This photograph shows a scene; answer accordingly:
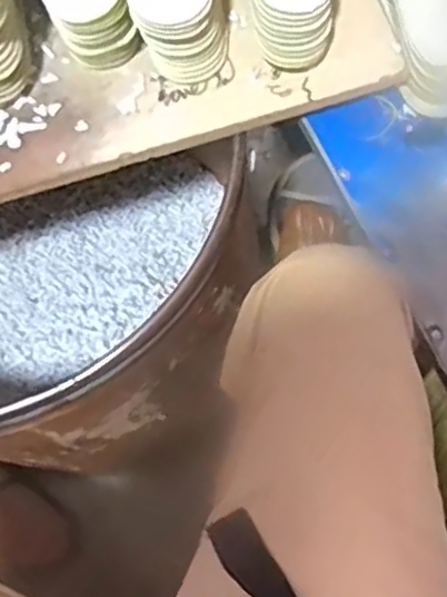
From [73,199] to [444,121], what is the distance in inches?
25.55

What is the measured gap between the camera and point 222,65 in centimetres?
61.8

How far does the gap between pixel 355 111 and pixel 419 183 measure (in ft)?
0.32

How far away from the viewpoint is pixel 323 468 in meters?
0.53

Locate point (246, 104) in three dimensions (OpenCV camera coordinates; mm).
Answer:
(21, -176, 615)

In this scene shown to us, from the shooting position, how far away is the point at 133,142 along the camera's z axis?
0.62 m

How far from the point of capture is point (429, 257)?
0.60 m

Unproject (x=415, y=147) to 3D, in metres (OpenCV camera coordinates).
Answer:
(0.185, -0.146, 0.642)

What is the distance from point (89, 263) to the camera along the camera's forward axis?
3.549 feet

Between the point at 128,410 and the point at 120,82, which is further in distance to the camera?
the point at 128,410

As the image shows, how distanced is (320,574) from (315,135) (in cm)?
38.2

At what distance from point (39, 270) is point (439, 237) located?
2.240 feet

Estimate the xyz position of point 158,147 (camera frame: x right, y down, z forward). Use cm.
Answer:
(-5.6, -13.5, 62.0)

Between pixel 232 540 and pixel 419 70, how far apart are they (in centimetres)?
43.7

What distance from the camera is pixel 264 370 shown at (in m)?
0.59

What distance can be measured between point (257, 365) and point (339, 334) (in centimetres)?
7.9

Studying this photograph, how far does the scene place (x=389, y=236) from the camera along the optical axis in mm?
616

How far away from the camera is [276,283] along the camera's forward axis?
1.998 feet

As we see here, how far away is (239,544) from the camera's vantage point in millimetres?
516

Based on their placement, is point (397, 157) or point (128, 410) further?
point (128, 410)
